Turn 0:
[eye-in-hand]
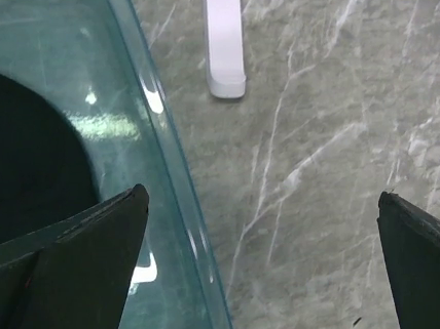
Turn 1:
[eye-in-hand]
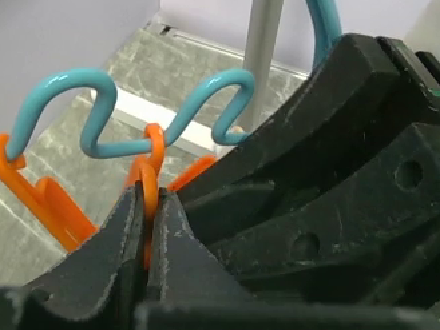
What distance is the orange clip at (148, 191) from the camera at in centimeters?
about 13.7 centimetres
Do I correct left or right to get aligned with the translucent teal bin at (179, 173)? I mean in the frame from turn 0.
left
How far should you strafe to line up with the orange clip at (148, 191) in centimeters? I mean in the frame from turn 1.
0.1 centimetres to the left
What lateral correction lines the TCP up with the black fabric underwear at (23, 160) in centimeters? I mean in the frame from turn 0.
18.1 centimetres to the left
